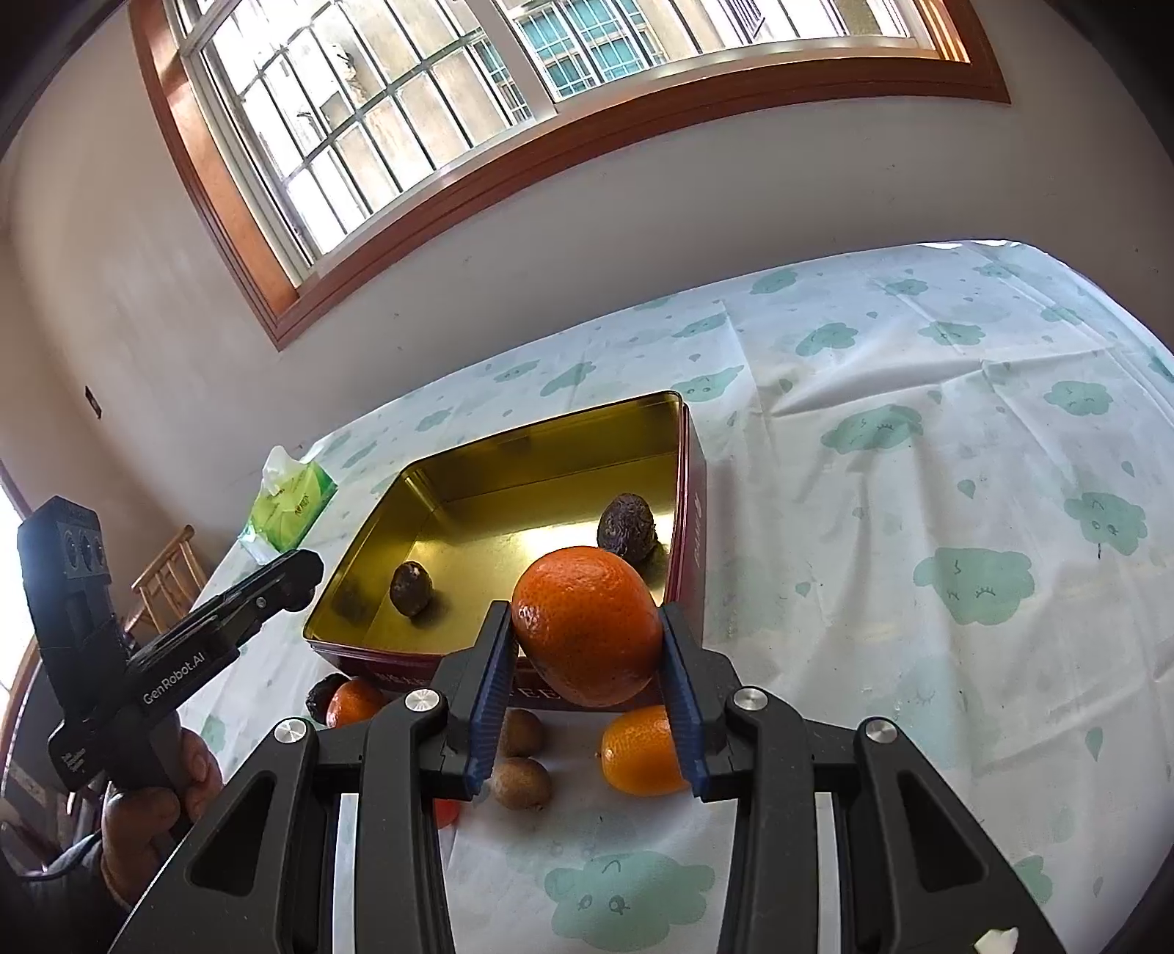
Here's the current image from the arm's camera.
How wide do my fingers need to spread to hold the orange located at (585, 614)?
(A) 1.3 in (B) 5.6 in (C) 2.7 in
A
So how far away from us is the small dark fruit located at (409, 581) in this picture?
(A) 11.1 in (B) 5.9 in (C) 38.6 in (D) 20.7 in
A
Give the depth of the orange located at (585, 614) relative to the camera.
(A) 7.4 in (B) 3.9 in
B
